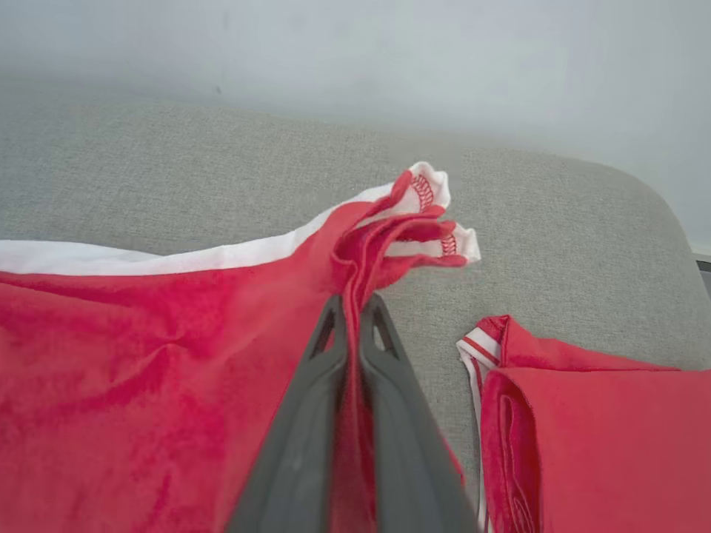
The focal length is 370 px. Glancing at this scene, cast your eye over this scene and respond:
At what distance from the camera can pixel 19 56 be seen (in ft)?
1.462

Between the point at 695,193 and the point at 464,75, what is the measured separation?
409 millimetres

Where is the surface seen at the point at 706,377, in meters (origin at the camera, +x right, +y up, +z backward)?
(0.238, -0.074, -0.227)

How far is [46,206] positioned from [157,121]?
10.7 cm

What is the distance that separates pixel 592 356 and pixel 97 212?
34.8cm

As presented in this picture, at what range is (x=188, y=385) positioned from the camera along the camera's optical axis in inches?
7.59

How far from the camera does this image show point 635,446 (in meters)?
0.195

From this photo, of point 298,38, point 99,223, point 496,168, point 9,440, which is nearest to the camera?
point 9,440

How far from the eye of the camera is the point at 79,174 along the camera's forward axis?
266 millimetres

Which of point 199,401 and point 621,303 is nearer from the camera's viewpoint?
point 199,401

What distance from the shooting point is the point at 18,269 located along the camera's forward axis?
0.710ft

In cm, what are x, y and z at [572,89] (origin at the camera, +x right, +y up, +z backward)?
(24.4, 20.0, -41.2)

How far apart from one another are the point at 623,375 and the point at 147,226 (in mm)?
327

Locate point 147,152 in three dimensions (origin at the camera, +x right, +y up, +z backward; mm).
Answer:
(-157, 86, -285)

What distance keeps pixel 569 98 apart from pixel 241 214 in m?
0.395

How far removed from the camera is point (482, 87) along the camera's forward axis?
1.397ft

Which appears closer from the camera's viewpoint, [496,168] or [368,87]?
[496,168]

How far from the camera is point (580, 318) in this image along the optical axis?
259 millimetres

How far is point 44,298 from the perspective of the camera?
0.201m

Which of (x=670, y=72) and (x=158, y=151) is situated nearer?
(x=158, y=151)

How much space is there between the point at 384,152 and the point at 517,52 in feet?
0.672

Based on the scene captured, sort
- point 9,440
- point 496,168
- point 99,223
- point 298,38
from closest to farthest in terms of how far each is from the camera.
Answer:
point 9,440 → point 99,223 → point 496,168 → point 298,38

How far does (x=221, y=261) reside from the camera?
0.223 m
